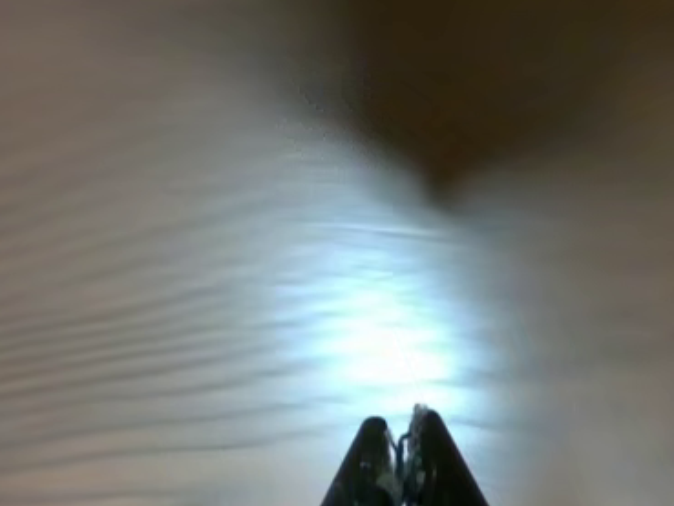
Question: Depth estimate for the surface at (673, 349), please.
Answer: Around 129 mm.

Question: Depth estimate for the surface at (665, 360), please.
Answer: Around 131 mm.

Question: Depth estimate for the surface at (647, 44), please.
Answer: Around 105 mm.

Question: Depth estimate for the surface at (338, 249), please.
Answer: Around 132 mm.

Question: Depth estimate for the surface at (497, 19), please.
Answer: Around 108 mm.

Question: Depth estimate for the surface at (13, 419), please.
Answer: Around 168 mm.

